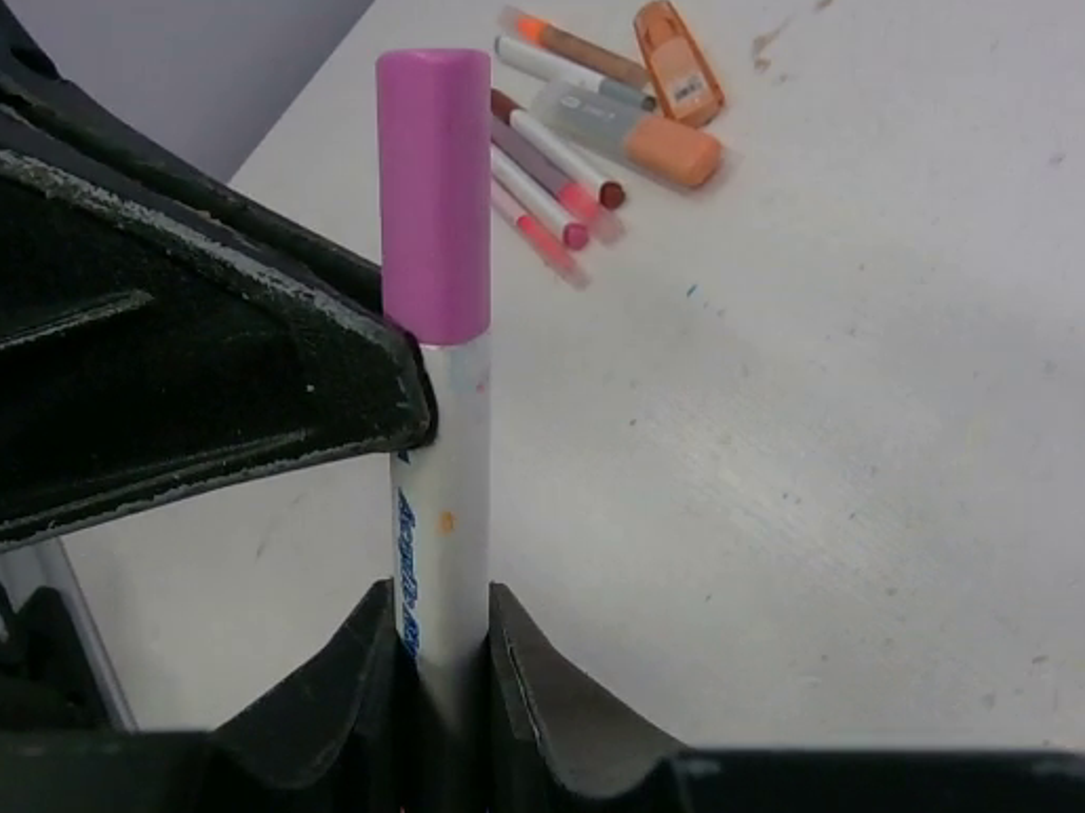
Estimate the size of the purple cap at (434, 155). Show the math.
Actual size ≈ 2.9 cm
Edge pixels: (434, 51), (434, 344)
Size in pixels = 344 - 51 = 293 px
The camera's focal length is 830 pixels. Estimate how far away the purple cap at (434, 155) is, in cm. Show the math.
Depth = focal length × actual size / size in pixels = 830 × 2.9 / 293 = 8.2 cm
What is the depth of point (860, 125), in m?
0.340
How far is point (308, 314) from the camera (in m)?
0.091
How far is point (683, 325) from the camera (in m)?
0.351
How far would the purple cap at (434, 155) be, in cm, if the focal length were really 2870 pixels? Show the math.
Depth = focal length × actual size / size in pixels = 2870 × 2.9 / 293 = 28.4 cm
